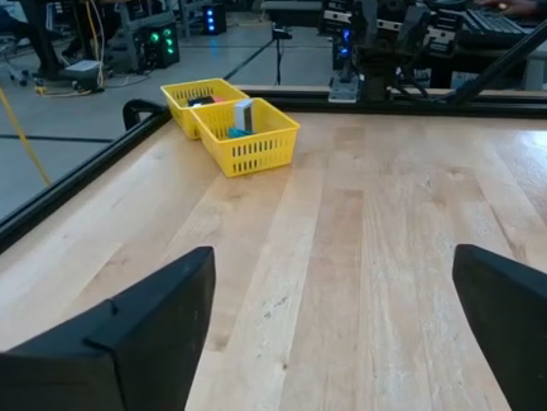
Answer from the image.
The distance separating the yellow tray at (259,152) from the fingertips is 42.1cm.
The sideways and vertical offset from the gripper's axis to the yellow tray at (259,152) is 5.7cm to the left and 8.0cm down.
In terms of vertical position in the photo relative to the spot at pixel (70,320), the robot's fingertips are further up.
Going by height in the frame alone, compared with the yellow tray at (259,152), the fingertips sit lower.
